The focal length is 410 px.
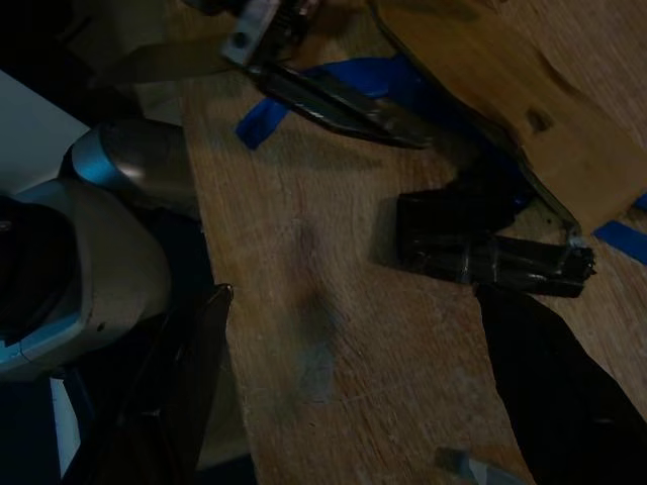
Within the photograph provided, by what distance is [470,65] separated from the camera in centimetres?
17.9

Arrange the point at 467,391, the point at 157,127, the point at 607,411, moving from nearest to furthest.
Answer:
1. the point at 607,411
2. the point at 467,391
3. the point at 157,127

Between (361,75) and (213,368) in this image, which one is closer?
(213,368)

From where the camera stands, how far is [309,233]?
19.9 centimetres

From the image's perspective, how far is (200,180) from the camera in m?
0.223

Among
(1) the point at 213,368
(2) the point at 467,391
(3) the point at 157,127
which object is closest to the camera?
(1) the point at 213,368

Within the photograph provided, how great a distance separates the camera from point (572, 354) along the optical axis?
2.90 inches

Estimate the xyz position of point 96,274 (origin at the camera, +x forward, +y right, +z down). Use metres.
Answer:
(0.266, -0.146, 0.025)

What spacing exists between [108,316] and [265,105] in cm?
17.7

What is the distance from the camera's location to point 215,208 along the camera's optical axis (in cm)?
21.6

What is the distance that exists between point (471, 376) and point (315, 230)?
9.3 cm

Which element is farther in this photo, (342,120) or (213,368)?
(342,120)

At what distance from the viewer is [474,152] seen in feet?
0.622

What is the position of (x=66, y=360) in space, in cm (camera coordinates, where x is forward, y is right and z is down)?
(27.8, -17.4, 8.5)

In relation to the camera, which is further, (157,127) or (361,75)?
(157,127)

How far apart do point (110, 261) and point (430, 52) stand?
0.239m

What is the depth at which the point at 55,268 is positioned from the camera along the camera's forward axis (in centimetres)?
24.7

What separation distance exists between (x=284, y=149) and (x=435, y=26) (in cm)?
9.1

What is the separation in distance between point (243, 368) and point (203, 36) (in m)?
0.192

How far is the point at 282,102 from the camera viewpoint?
6.91 inches

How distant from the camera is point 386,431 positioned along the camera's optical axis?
0.168 m

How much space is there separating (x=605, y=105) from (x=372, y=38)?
0.115m

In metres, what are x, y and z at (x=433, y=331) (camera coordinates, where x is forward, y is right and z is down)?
(0.174, 0.048, 0.041)
